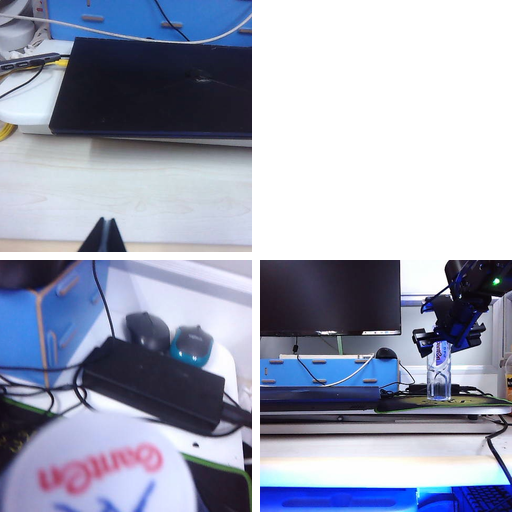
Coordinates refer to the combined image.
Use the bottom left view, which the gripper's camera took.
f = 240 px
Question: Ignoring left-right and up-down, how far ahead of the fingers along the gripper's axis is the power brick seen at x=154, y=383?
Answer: ~171 millimetres.

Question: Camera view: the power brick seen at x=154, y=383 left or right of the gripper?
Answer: Right.

